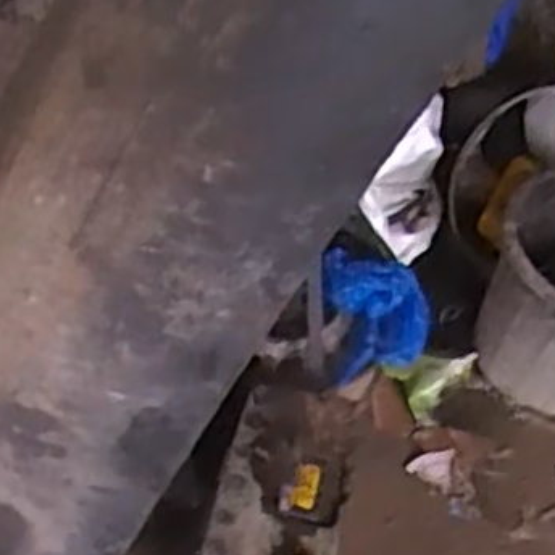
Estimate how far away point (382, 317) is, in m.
1.452
